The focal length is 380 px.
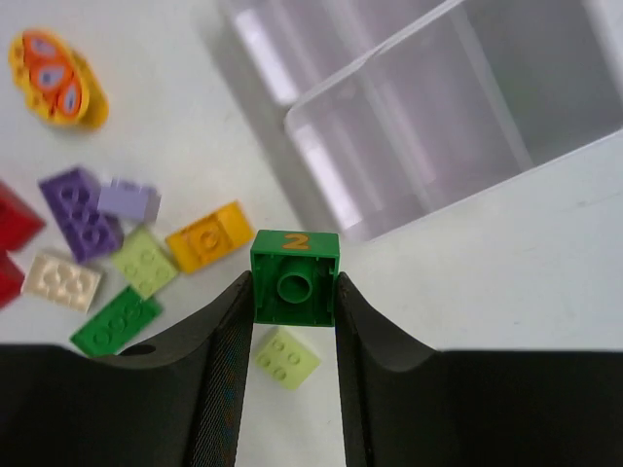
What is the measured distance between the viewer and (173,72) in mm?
285

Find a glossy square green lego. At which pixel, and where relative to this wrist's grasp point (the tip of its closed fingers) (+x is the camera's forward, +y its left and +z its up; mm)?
(295, 261), offset (-6, 0, 8)

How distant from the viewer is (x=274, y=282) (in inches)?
5.80

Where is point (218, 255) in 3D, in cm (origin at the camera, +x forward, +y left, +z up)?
(28.2, 6.9, -1.2)

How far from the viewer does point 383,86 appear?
11.52 inches

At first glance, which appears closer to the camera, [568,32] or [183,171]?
[568,32]

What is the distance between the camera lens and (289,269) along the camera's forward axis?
0.139 metres

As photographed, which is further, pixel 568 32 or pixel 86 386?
pixel 568 32

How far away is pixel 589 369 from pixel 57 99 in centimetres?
31.0

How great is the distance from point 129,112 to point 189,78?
0.169 feet

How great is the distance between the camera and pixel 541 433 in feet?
0.099

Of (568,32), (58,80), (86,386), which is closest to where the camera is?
(86,386)

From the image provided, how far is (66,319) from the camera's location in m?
0.293

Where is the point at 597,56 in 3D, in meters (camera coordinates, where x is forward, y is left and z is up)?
(0.184, -0.139, 0.089)

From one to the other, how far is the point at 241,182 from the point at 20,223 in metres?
0.159

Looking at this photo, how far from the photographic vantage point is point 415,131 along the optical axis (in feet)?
0.980

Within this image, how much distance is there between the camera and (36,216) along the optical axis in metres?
0.279

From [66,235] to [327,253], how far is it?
22.2 centimetres
